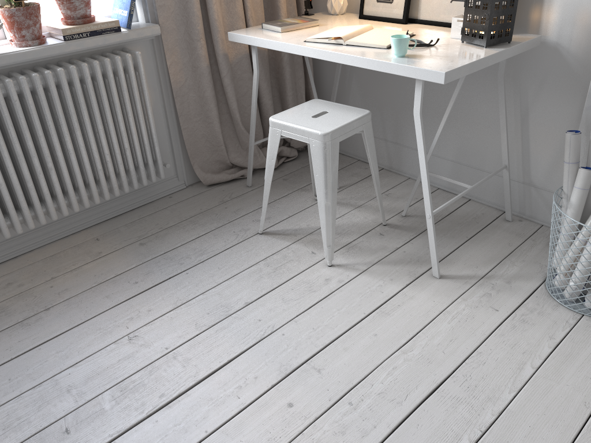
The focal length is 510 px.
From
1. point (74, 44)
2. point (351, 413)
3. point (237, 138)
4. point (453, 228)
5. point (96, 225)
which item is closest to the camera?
point (351, 413)

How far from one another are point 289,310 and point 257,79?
1.06 metres

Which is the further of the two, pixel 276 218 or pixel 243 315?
pixel 276 218

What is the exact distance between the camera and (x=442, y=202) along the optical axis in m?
2.43

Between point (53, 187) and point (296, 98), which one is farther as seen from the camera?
point (296, 98)

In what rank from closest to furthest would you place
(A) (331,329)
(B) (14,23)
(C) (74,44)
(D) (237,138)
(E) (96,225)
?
(A) (331,329)
(B) (14,23)
(C) (74,44)
(E) (96,225)
(D) (237,138)

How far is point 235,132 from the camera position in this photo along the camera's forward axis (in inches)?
104

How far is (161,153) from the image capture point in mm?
2553

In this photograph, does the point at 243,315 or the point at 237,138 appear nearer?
the point at 243,315

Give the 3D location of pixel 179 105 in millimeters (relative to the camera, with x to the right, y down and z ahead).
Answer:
(-555, -546, 2441)

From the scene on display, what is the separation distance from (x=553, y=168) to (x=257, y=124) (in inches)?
55.9

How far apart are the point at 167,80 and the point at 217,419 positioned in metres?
1.61

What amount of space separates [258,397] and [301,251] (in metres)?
0.76

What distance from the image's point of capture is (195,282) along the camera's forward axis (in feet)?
6.49

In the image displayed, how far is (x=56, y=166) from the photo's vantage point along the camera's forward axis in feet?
7.09

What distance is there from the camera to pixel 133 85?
2188 millimetres

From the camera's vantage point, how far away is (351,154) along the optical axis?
293 cm

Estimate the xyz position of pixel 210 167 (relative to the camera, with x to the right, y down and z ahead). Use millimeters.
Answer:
(-444, -274, 2690)

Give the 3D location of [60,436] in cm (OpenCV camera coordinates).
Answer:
(-65, 60, 141)

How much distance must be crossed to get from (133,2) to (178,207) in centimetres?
93

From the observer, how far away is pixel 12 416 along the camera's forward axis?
58.1 inches

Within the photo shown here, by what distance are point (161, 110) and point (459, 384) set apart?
1796 mm

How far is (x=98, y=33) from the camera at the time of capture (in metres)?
2.06
